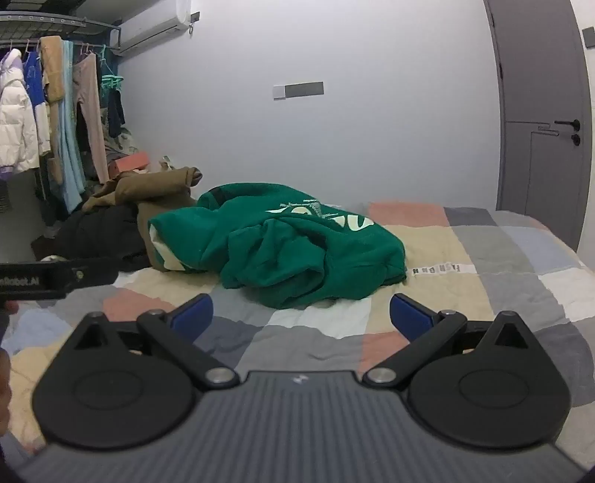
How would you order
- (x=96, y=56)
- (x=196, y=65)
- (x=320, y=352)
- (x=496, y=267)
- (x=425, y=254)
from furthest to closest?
(x=196, y=65)
(x=96, y=56)
(x=425, y=254)
(x=496, y=267)
(x=320, y=352)

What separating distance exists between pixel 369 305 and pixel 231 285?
0.835 feet

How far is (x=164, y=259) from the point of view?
0.540 metres

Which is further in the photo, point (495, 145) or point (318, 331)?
point (495, 145)

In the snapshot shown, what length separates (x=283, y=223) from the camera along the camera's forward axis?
0.491 metres

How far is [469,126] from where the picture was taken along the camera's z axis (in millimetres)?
1508

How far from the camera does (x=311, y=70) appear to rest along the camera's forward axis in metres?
1.613

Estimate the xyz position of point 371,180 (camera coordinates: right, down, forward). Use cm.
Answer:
(48.0, -37.2, 180.6)

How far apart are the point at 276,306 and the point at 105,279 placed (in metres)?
0.443

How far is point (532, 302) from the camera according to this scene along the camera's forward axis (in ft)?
1.200

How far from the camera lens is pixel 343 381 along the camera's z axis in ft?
0.181

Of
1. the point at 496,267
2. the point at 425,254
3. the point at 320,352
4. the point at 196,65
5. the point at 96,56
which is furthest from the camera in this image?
the point at 196,65

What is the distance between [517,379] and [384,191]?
6.158 feet

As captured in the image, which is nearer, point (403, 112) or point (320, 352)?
point (320, 352)

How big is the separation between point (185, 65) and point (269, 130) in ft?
3.035

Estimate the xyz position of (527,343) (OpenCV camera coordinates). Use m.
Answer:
(0.071, 0.034, 0.060)

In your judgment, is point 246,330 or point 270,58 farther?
point 270,58

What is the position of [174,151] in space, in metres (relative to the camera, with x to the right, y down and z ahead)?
(-1.030, -0.688, 2.017)

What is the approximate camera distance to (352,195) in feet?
6.146

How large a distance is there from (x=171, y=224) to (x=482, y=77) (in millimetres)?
2022

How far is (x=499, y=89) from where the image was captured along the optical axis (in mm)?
1350

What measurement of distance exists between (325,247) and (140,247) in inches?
17.73

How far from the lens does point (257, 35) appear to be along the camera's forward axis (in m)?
1.580
